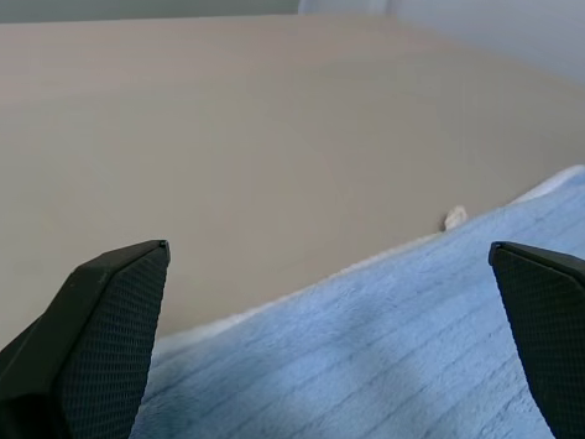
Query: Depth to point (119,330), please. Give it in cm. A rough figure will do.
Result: 8
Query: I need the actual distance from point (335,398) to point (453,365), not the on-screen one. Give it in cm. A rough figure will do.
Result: 4
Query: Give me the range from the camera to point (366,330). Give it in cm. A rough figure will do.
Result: 16
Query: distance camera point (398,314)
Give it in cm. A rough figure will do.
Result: 17
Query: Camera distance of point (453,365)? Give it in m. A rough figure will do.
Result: 0.16
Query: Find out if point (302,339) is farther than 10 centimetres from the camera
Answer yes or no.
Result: yes
